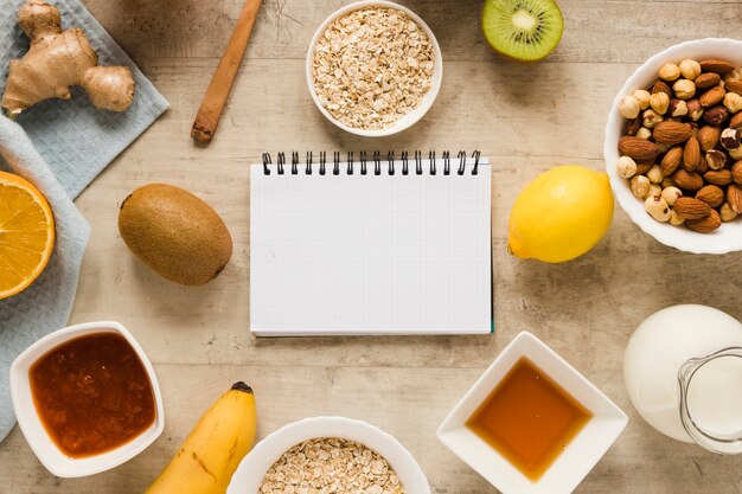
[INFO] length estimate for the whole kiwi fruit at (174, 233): 3 inches
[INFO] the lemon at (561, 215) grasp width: 2 inches
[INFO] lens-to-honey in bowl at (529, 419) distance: 28 inches
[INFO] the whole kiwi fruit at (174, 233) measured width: 2 inches
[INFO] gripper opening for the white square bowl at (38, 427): 3 inches
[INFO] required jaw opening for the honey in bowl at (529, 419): 2 inches
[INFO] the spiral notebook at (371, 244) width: 6 inches
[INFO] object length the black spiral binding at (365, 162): 5 inches
